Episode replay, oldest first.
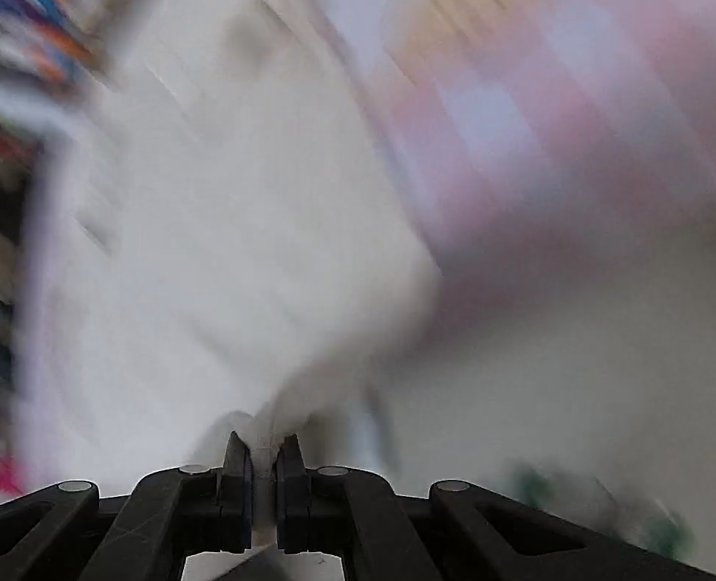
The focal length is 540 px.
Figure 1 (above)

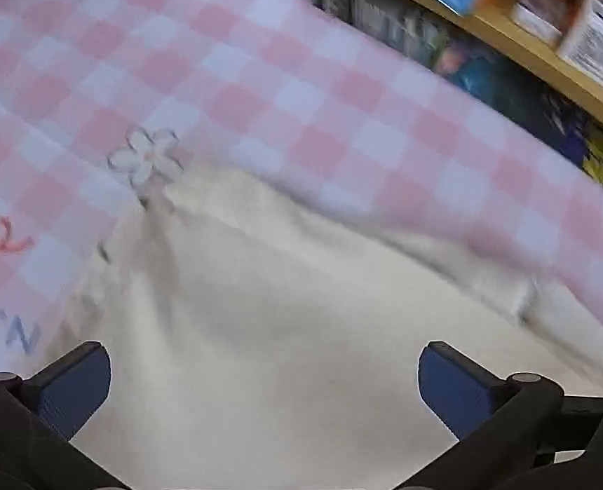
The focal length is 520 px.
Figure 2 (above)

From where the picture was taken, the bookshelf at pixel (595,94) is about eleven inches away.
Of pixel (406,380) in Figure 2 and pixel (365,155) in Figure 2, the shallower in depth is pixel (406,380) in Figure 2.
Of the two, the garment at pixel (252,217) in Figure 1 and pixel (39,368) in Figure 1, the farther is pixel (39,368) in Figure 1.
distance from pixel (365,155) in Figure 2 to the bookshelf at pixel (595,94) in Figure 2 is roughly six inches
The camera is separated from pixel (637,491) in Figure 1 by six inches.
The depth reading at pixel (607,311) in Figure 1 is seven inches.
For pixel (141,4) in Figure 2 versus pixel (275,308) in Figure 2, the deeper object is pixel (141,4) in Figure 2.
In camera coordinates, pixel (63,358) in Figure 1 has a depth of twenty-six inches.
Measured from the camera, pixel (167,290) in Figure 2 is nine inches away.
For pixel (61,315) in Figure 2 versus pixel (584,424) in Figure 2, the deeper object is pixel (61,315) in Figure 2.
